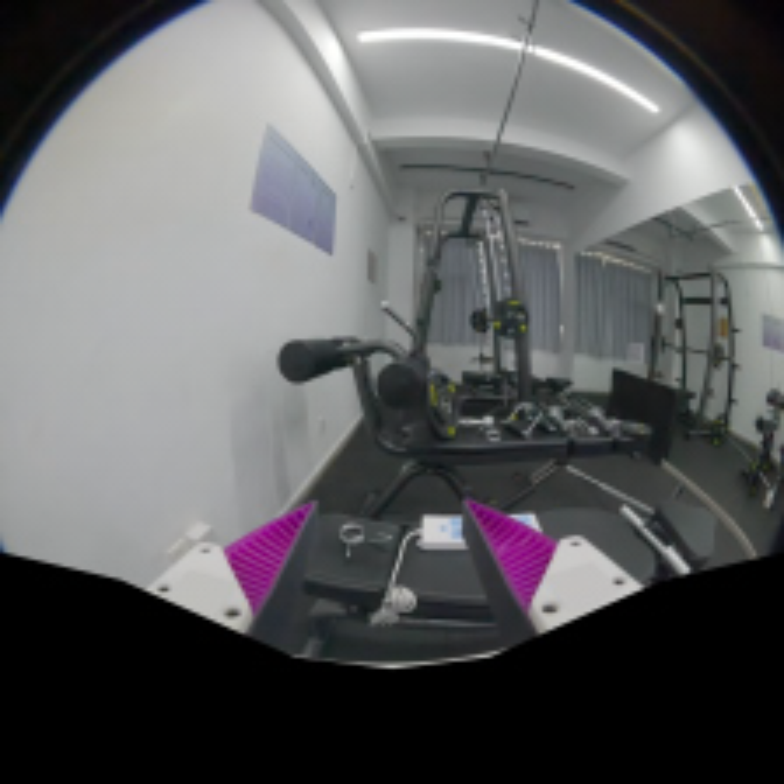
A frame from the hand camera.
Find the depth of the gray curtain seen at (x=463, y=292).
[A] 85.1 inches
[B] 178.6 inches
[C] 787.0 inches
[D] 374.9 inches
[B] 178.6 inches
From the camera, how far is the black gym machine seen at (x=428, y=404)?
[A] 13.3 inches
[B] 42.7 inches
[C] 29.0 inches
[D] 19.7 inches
[B] 42.7 inches
